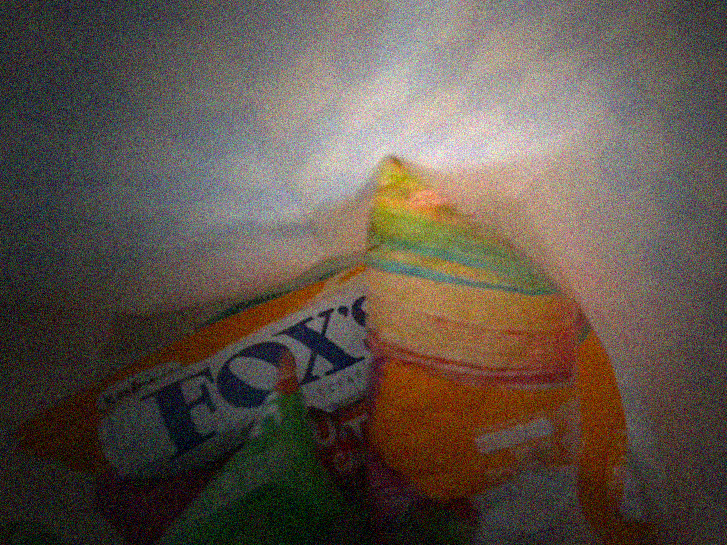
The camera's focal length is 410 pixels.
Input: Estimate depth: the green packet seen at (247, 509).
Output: 8.2cm
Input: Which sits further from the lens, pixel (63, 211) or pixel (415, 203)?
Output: pixel (415, 203)
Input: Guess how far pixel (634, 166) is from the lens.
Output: 8.2cm
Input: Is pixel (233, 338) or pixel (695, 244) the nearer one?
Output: pixel (695, 244)
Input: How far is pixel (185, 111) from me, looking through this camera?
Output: 5.9cm
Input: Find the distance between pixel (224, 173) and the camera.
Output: 7.4cm
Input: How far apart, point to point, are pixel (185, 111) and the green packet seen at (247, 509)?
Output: 7.1cm
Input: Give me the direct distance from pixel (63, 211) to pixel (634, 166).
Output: 10.7cm
